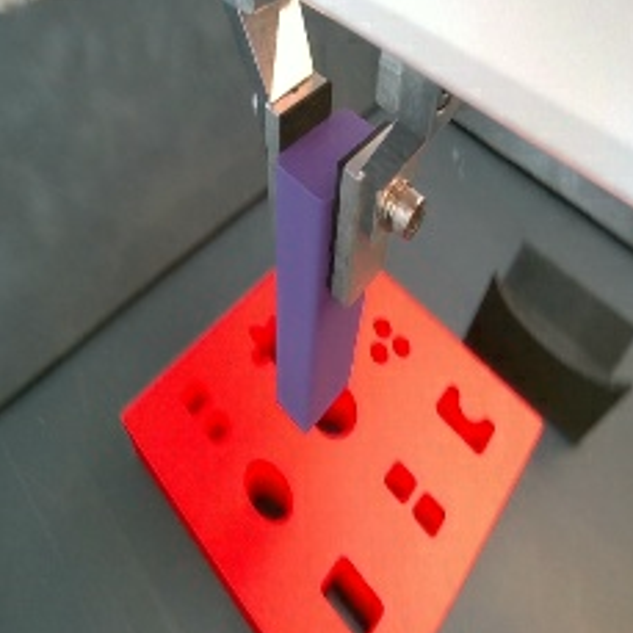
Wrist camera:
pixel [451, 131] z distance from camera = 24 in
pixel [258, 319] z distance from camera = 14 in
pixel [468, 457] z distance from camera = 13 in
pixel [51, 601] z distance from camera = 11 in
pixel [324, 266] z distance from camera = 5 in
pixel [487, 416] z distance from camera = 13 in
